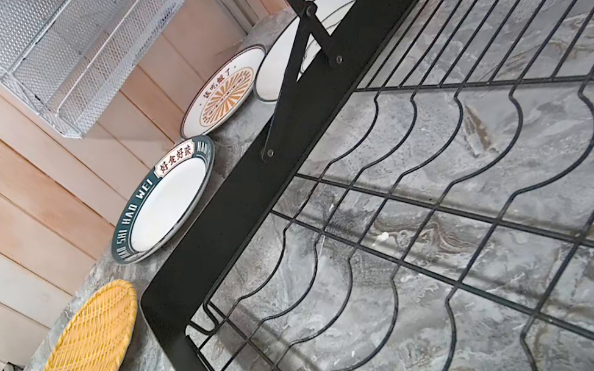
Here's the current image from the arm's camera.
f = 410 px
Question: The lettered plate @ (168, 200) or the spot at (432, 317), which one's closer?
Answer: the spot at (432, 317)

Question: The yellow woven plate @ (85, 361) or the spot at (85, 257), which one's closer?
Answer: the yellow woven plate @ (85, 361)

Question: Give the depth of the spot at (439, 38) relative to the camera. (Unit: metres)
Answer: about 0.396 m

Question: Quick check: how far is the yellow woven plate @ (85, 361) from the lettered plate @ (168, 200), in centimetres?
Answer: about 22.2 cm

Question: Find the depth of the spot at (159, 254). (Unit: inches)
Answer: about 19.2 in

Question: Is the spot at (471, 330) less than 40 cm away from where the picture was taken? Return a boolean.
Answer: true

